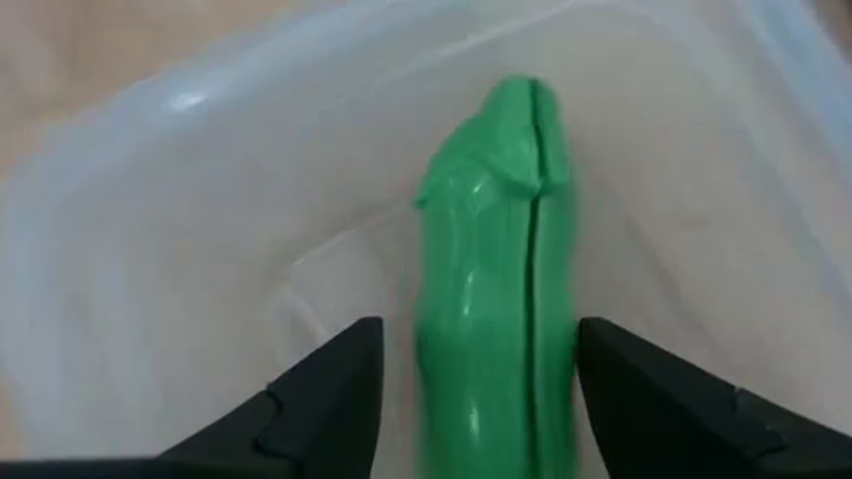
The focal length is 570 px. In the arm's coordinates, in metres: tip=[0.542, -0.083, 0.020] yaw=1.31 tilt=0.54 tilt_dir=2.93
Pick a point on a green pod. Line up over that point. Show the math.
Green pod: at (493, 319)
Where the gripper would land: (486, 347)
Error right in the image ≈ 0.001 m
Error up in the image ≈ 0.004 m
Image right, in the arm's axes = (cos(yaw), sin(yaw)) = (cos(1.31), sin(1.31)) = (0.258, 0.966)
Image up, in the arm's axes = (-sin(yaw), cos(yaw)) = (-0.966, 0.258)
Move = error right × image right + error up × image up = 0.001 × (0.258, 0.966) + 0.004 × (-0.966, 0.258) = (-0.004, 0.002) m
Goal = tip + move = (0.542, -0.083) + (-0.004, 0.002) = (0.538, -0.081) m
Distance to move = √((-0.004)² + 0.002²) = 0.004 m
Lined up to begin with (within 0.02 m)? 0.004 < 0.02, so yes
